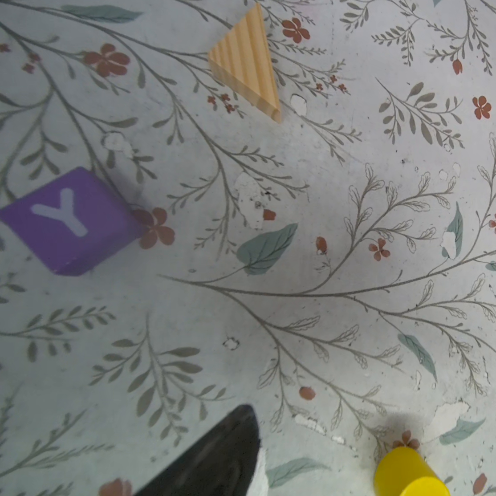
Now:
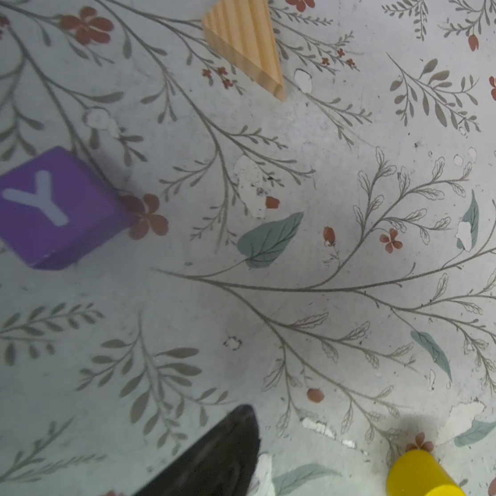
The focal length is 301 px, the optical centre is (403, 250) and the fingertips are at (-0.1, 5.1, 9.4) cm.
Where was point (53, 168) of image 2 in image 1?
[75, 186]
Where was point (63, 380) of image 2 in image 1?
[77, 375]
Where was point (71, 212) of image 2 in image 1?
[89, 224]
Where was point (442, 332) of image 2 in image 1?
[427, 335]
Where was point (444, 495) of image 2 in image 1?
[424, 486]
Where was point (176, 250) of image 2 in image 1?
[181, 258]
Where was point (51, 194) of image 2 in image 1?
[73, 209]
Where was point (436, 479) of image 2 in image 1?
[418, 472]
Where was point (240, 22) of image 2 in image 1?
[242, 54]
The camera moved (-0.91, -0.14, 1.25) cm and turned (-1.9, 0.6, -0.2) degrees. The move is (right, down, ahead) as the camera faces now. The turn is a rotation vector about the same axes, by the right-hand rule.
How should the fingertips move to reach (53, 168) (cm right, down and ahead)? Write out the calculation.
In image 1: (75, 186)
Lens distortion: small
Without the rotation = (75, 186) rotated by (1.9, -0.6, 0.2) degrees = (66, 173)
Parallax in x = 66 - 53 = 13 px
Pixels from centre = 66 - 403 = -337 px
Depth = (focal length * move right - pixels from centre * move ahead) / parallax = (301 * (-0.91) - (-337) * 1.25) / 13 = (-273.91 - (-421.25)) / 13 = 147.34 / 13 = 11.3 cm
Right of the camera ≈ -13.2 cm
Down from the camera ≈ -2.9 cm
From the fingertips = (right, down, depth) - fingertips = (-13.2, -2.9, 11.3) - (-0.1, 5.1, 9.4) = (-13.1, -8.0, 1.9) cm
Between the fingers? no
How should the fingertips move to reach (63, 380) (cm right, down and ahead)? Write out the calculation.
In image 1: (77, 375)
Lens distortion: small
Without the rotation = (77, 375) rotated by (1.9, -0.6, 0.2) degrees = (74, 364)
Parallax in y = 364 - 380 = -16 px
Pixels from centre = 364 - 250 = 114 px
Depth = (focal length * move down - pixels from centre * move ahead) / parallax = (301 * (-0.14) - 114 * 1.25) / (-16) = (-42.14 - 142.5) / (-16) = -184.64 / (-16) = 11.5 cm
Right of the camera ≈ -13.0 cm
Down from the camera ≈ 4.7 cm
From the fingertips = (right, down, depth) - fingertips = (-13.0, 4.7, 11.5) - (-0.1, 5.1, 9.4) = (-12.9, -0.4, 2.1) cm
Between the fingers? no
